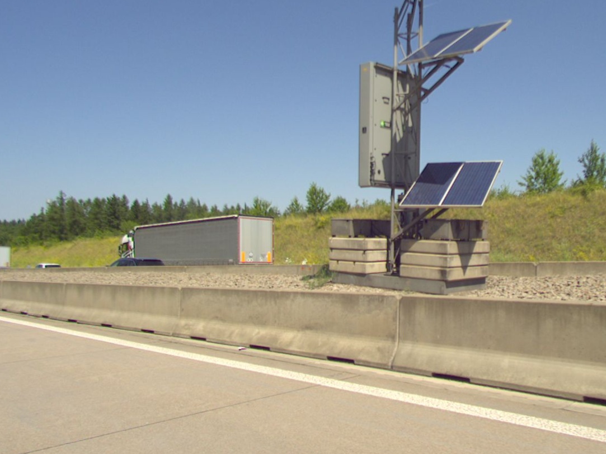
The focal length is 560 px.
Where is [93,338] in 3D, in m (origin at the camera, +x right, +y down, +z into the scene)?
(-4.20, 2.23, 12.00)

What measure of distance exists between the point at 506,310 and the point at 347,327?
107 inches

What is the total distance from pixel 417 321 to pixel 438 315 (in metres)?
0.36

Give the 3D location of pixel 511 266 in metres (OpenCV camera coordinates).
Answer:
(3.82, 0.69, 9.81)

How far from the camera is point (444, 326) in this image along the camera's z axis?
7.00m

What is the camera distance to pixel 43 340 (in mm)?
11858

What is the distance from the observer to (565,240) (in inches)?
1211

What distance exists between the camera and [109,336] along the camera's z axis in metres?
12.4

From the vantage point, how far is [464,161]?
930 centimetres

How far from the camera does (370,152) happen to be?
9580 mm

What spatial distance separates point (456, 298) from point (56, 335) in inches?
370

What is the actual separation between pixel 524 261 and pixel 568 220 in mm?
25803

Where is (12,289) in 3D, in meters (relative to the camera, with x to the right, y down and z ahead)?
(-9.60, 2.09, 20.19)

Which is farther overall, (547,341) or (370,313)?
(370,313)

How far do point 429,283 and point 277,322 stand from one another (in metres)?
2.71

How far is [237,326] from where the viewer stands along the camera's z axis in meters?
10.5

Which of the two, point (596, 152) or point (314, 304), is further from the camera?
point (596, 152)

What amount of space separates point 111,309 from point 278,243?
1861cm

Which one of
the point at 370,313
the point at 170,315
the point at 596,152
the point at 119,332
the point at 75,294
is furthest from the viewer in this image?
the point at 596,152

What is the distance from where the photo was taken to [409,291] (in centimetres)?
865

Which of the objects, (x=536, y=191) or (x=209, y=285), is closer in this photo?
(x=209, y=285)

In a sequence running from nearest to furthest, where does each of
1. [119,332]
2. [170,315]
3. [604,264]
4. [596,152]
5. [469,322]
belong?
[469,322], [604,264], [170,315], [119,332], [596,152]

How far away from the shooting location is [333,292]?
8.70 m
